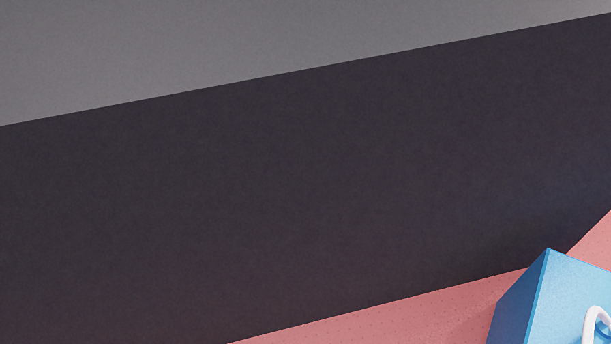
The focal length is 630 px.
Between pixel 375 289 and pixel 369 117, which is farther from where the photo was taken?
pixel 375 289

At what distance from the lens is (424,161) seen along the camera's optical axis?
351 mm

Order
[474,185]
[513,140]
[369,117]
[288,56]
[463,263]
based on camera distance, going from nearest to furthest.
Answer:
[288,56] < [369,117] < [513,140] < [474,185] < [463,263]

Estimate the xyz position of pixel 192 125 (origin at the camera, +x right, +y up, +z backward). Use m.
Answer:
(-0.047, 0.019, -0.266)

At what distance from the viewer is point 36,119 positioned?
0.236m

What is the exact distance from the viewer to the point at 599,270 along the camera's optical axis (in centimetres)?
46.3

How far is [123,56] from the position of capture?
0.253m

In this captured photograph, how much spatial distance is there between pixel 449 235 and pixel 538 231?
0.315 feet

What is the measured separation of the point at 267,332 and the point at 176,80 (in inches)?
14.03

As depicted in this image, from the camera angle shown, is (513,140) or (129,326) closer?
(513,140)

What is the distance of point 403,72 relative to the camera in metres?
0.272

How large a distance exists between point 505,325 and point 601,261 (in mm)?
162

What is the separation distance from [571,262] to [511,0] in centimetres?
25.9

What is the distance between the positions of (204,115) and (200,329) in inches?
11.17

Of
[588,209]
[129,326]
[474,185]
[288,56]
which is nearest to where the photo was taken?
[288,56]

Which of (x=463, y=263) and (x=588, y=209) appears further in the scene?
(x=463, y=263)

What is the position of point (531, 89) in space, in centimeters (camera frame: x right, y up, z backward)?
(11.2, 4.1, -31.4)

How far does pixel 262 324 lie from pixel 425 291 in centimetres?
15.5

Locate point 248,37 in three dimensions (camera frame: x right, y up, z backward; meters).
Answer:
(-0.023, 0.056, -0.260)

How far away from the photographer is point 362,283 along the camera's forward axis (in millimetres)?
510

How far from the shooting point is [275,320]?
1.750 ft

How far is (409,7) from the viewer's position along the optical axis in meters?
0.272

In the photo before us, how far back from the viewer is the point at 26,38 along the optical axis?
0.255m
